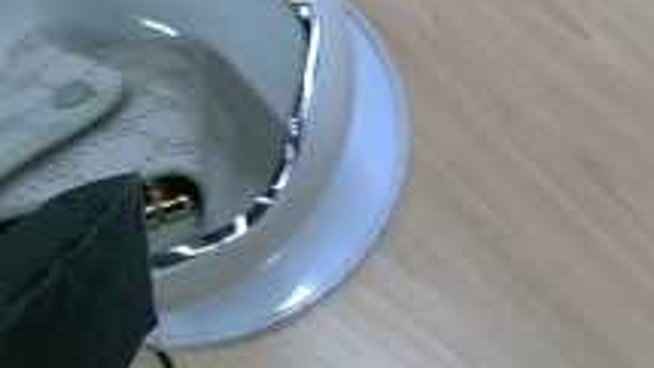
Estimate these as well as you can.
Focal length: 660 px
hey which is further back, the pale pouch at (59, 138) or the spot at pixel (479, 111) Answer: The spot at pixel (479, 111).
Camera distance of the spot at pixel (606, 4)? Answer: Approximately 31.0 cm.
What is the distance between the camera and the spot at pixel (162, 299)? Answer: Approximately 16.4 cm.
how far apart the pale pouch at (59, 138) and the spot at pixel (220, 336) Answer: Approximately 9.1 cm.
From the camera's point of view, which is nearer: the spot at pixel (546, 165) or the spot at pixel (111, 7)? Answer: The spot at pixel (111, 7).
